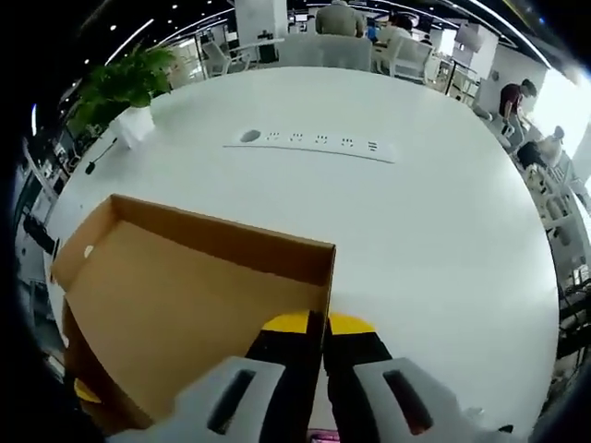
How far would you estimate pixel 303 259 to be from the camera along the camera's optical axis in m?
0.129

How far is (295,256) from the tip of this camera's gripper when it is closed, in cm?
4.1

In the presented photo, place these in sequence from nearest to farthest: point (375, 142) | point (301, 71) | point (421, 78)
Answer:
point (375, 142)
point (301, 71)
point (421, 78)

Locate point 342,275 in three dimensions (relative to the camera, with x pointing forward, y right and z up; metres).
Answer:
(0.186, 0.032, -0.048)

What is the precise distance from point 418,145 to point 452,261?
224 millimetres

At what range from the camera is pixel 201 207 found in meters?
0.234

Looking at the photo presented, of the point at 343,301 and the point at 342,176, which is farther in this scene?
the point at 342,176

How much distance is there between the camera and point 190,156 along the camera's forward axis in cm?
29.8

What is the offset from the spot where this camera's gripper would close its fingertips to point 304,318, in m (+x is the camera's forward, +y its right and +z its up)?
(-0.031, -0.014, 0.005)

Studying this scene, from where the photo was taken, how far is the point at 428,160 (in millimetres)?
276

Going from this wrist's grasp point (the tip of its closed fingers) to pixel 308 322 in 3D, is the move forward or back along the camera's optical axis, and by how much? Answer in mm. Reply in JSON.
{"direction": "back", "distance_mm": 32}

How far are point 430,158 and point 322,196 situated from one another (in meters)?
0.217

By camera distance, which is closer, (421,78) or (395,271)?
(395,271)

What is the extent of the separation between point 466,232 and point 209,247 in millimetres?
307

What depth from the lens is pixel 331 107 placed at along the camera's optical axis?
0.365m

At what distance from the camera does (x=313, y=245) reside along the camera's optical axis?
117 millimetres

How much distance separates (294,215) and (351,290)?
0.104 m

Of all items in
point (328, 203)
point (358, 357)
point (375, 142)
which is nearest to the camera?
point (358, 357)

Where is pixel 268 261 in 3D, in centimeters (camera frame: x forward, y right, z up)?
(14.1, -3.1, -2.6)

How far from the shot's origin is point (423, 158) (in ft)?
0.912

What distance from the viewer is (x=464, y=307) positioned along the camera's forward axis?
0.512 ft

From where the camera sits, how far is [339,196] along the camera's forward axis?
9.29 inches

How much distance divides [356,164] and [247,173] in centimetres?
15.8

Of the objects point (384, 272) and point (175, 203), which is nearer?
point (384, 272)

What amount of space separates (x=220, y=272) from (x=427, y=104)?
0.642 m

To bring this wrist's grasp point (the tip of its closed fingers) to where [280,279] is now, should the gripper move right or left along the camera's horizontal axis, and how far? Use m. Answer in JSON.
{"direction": "left", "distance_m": 0.035}

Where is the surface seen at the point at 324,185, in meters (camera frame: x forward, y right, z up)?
(0.245, 0.019, 0.052)
